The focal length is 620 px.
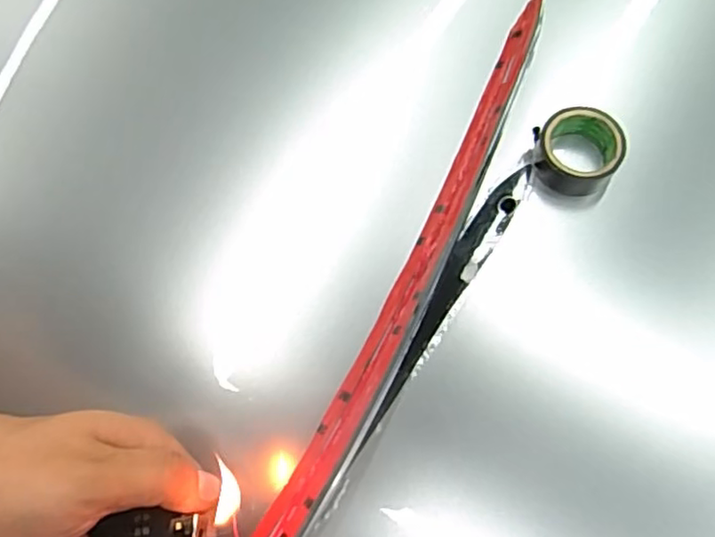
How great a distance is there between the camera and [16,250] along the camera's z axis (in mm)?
1670

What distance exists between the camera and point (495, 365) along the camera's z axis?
2.891 ft

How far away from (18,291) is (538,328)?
4.483 feet

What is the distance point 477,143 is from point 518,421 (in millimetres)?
642

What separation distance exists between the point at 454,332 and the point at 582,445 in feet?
0.847

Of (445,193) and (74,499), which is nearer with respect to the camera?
(74,499)

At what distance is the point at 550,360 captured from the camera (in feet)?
2.911

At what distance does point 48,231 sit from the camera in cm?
171.6

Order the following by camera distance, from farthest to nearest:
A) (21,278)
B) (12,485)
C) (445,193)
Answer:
(21,278) → (445,193) → (12,485)

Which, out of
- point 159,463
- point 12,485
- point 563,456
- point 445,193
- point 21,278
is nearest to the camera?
point 12,485

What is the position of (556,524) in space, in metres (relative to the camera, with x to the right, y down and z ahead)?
(0.280, 0.361, 0.879)

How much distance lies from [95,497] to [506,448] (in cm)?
73.8

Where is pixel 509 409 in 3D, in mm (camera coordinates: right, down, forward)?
(217, 202, 894)

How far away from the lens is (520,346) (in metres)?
0.873

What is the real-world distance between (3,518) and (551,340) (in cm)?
78.3

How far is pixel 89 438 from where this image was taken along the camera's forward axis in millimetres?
265

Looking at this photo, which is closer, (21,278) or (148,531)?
(148,531)

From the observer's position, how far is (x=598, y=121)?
0.341m

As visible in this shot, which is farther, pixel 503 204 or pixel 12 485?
pixel 503 204

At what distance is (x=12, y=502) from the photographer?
24.3 cm

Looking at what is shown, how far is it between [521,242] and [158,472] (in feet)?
2.348

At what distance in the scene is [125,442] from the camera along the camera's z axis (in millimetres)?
276

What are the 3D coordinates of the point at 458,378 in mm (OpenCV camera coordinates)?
(143, 156, 884)
